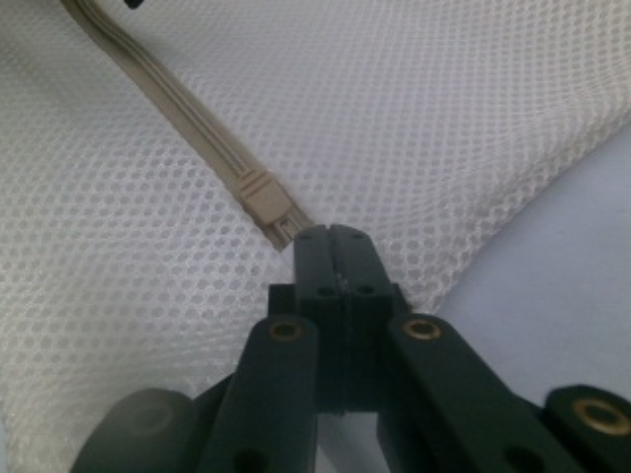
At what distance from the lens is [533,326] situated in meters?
0.120

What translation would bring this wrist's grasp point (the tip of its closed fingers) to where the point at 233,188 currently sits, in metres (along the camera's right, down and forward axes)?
(-0.024, -0.019, 0.001)

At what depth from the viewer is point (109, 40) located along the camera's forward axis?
0.168 m

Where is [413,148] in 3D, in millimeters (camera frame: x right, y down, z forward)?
(30, -27, 132)

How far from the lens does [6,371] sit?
85 mm

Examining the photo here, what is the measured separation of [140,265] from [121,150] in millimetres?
45

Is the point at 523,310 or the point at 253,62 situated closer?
the point at 523,310

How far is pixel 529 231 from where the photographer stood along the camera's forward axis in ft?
0.399

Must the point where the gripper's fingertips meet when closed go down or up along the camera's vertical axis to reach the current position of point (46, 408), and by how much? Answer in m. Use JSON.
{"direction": "down", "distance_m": 0.028}

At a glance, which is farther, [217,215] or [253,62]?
[253,62]

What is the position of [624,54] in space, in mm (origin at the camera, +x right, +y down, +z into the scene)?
(107, -64, 154)

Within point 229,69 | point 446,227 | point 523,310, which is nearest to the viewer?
point 446,227

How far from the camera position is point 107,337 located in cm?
9.0

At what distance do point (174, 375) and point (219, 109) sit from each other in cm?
9.2

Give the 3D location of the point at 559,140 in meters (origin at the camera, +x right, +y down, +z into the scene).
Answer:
(0.071, -0.028, 0.128)

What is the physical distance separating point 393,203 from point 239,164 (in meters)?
0.044

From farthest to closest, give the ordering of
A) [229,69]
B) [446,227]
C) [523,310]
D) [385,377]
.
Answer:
[229,69], [523,310], [446,227], [385,377]

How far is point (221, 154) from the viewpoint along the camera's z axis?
0.125 metres

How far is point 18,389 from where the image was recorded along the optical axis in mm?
83

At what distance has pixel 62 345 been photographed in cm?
8.9

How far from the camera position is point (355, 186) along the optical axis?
0.119 m

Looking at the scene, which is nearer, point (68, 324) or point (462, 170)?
point (68, 324)

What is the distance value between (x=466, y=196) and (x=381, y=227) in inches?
0.95

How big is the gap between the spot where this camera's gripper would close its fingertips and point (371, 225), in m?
0.016

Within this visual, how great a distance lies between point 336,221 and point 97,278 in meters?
0.059

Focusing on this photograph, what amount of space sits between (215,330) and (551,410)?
0.063 metres

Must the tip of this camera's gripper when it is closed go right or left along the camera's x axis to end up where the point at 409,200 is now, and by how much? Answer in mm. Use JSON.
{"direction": "right", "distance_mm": 22}
